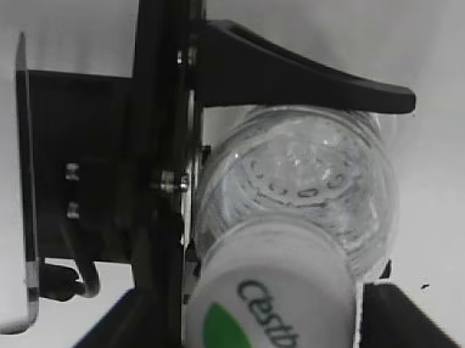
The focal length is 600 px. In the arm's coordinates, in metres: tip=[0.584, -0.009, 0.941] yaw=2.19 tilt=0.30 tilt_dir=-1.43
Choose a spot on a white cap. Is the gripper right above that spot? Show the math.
White cap: pixel (267, 329)
Where the gripper would land: (261, 330)
Offset right in the picture ≈ 0.004 m
Offset up in the picture ≈ 0.008 m
Picture right, in the arm's axes = (cos(yaw), sin(yaw)) = (cos(2.19), sin(2.19)) = (-0.580, 0.814)
Picture up, in the arm's axes = (-sin(yaw), cos(yaw)) = (-0.814, -0.580)
Move = offset right × picture right + offset up × picture up = 0.004 × (-0.580, 0.814) + 0.008 × (-0.814, -0.580) = (-0.009, -0.001) m
Target = tip + move = (0.584, -0.009) + (-0.009, -0.001) = (0.575, -0.010) m
Length of the move = √((-0.009)² + (-0.001)²) = 0.009 m
Lined up (within 0.02 m)? 0.009 < 0.02, so yes
